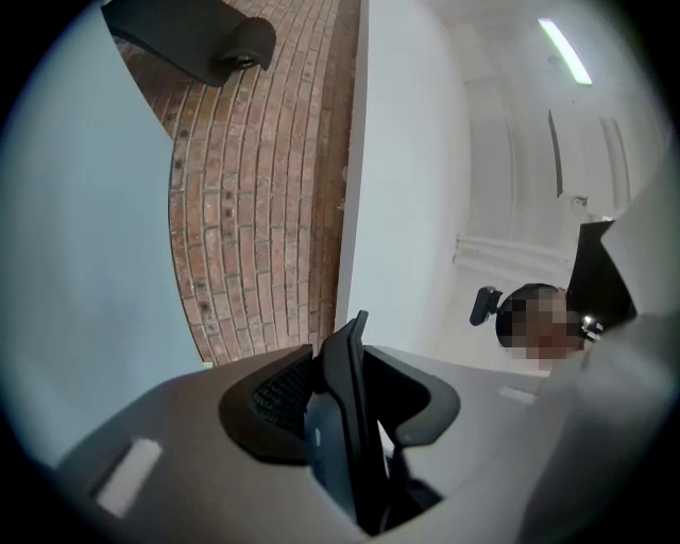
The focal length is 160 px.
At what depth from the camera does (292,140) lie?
52.1 cm

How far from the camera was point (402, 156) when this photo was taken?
0.688 m

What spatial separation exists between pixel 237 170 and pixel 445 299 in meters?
2.134

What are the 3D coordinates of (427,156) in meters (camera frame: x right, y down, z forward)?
(0.560, -0.721, 0.813)

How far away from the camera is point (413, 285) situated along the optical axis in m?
1.073

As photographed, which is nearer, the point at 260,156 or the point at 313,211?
the point at 260,156

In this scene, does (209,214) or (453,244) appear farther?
(453,244)

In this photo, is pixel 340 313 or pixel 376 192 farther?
pixel 340 313

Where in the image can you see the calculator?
[342,426]

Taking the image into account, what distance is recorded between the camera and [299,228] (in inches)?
25.66

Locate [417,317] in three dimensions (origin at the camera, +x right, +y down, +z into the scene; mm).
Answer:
(669, 403, 1271)

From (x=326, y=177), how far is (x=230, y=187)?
397mm

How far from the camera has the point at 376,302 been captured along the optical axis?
868 mm

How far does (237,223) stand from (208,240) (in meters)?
0.118

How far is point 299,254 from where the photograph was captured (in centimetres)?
68.4

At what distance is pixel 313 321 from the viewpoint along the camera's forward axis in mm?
831

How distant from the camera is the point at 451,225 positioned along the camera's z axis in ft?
4.116

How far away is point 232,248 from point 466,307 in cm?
235.0
